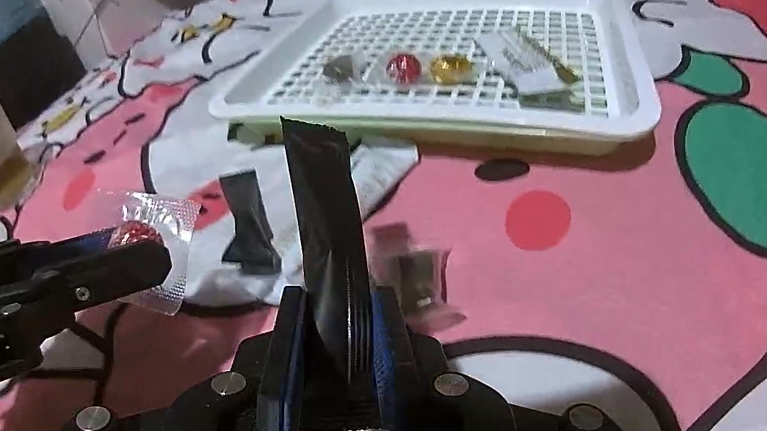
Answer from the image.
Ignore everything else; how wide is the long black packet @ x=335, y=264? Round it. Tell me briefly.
Probably around 2 centimetres.
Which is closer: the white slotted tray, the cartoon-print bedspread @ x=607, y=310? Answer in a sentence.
The cartoon-print bedspread is closest.
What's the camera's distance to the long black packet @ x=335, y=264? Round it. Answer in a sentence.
I'd estimate 12 centimetres.
